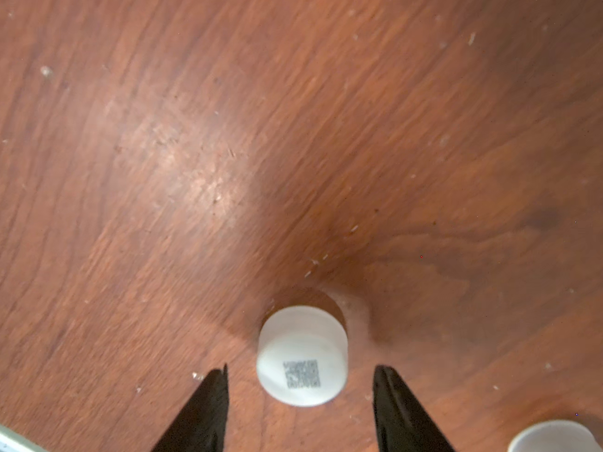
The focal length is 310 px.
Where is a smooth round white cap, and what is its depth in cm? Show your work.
Position in the image: (301, 355)
Edge pixels: (256, 356), (348, 356)
Span in the image = 348 - 256 = 92 px
Actual span ≈ 2.7 cm
Distance = focal length × actual span / span in the image = 310 × 2.7 / 92 = 9.1 cm
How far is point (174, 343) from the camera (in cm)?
10.9
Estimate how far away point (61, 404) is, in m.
0.124
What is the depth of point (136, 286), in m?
0.101
